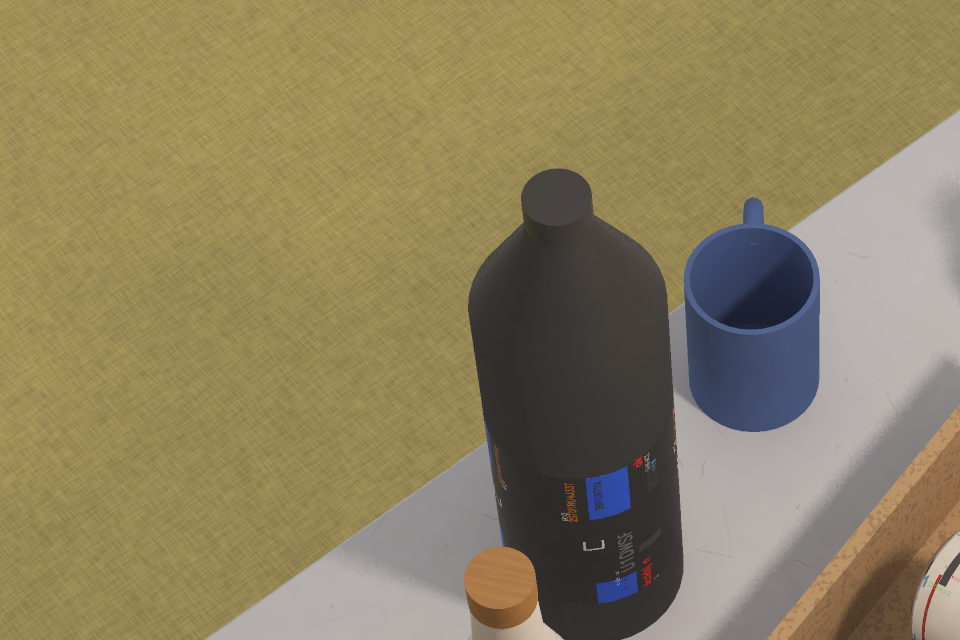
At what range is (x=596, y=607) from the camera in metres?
1.64

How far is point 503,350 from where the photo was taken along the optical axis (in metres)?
1.48

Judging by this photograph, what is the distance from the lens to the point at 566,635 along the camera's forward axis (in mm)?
1664

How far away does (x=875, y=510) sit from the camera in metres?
1.61

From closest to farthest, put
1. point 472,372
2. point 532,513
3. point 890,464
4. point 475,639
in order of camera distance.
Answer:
point 475,639
point 532,513
point 890,464
point 472,372

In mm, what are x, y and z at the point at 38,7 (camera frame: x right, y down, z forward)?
(-352, -249, 2711)

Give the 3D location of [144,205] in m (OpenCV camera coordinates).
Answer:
(-0.255, -0.087, 2.592)

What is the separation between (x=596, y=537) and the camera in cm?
158.2

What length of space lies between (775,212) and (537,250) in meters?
1.11

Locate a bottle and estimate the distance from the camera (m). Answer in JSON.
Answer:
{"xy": [581, 412], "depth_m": 1.493}

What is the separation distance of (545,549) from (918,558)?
0.20 meters

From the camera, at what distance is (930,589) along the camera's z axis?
1550mm

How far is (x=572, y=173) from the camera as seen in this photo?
56.71 inches

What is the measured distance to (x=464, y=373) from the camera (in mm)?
2482

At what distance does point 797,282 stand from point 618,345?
0.26m

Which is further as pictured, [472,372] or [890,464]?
[472,372]

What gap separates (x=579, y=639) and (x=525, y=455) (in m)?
0.16
